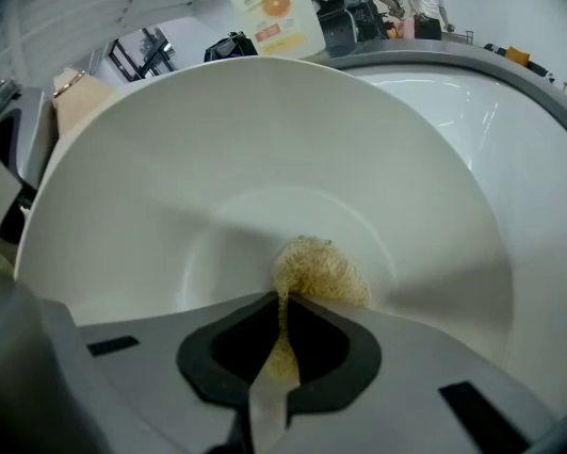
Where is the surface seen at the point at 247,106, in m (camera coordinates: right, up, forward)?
(-0.027, 0.089, 0.099)

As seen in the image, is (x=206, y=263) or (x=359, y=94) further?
(x=206, y=263)

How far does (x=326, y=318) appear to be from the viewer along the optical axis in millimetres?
75

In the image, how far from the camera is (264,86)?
0.299 feet

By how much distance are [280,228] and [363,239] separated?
0.241ft

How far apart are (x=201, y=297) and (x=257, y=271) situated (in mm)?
57

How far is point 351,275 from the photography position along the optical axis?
4.83 inches

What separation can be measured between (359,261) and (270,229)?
83mm

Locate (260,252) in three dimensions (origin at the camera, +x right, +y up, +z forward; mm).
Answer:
(-19, -21, 131)

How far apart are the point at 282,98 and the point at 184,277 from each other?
169mm

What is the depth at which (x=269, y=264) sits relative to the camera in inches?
5.13

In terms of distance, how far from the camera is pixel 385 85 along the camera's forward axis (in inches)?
4.13

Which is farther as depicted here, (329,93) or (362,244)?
(362,244)

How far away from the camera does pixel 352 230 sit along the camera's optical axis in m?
0.135

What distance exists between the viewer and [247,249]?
5.19 inches

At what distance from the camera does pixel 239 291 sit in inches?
5.12
